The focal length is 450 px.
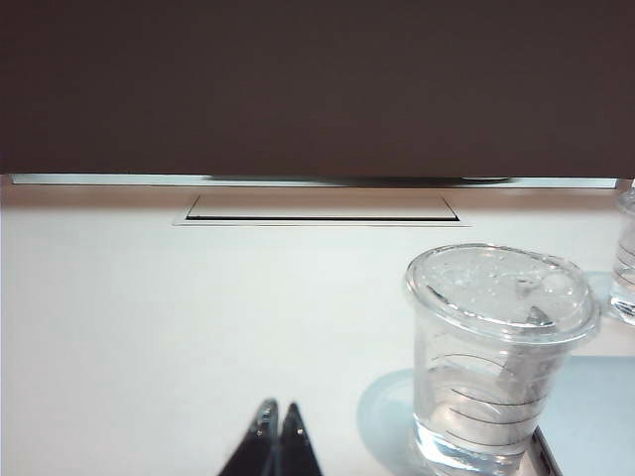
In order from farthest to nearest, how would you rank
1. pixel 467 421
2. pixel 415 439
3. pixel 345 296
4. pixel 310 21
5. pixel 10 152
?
pixel 10 152, pixel 310 21, pixel 345 296, pixel 415 439, pixel 467 421

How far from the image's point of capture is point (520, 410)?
236 mm

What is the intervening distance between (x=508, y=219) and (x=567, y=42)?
0.853 ft

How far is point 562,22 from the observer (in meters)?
0.62

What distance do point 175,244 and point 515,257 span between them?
0.41 m

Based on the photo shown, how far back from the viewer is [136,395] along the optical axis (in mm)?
329

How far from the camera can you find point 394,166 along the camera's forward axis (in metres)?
0.71

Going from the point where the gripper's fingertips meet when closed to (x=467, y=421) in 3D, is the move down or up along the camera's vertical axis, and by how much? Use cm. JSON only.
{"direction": "down", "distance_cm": 6.2}

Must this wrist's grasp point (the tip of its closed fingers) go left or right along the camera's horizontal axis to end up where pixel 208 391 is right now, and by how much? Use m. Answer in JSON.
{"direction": "left", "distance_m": 0.077}

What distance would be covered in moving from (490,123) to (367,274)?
1.157 feet

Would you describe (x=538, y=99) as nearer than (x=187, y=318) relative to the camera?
No

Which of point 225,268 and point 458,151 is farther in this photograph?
point 458,151

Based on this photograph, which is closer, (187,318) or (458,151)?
(187,318)

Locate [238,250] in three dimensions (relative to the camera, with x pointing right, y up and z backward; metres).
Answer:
(-0.105, -0.013, -0.539)

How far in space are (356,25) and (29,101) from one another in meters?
0.48

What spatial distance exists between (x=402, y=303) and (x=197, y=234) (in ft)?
0.93

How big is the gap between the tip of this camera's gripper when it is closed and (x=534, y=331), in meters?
0.16

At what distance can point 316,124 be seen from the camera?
680 mm

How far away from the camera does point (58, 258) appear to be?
514 mm

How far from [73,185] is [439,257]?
0.68 metres

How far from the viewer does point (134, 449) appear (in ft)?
0.95

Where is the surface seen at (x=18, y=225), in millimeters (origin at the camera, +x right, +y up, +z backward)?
(-402, 18, -591)

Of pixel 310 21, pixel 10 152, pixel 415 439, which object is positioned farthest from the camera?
pixel 10 152

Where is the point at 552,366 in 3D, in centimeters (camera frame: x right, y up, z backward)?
(11.2, -6.3, -22.5)

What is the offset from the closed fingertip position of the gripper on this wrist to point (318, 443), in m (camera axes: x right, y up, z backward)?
(0.005, -0.095, -0.199)

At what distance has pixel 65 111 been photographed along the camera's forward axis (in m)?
0.66

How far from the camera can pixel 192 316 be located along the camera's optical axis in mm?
418
